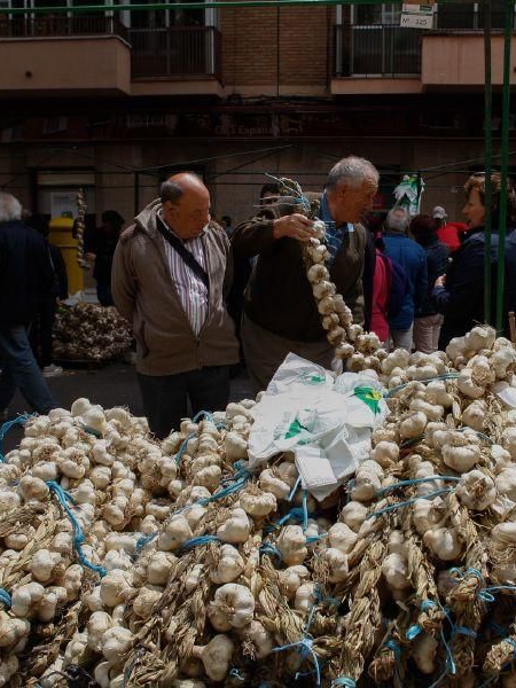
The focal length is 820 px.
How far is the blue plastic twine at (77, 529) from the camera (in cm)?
204.7
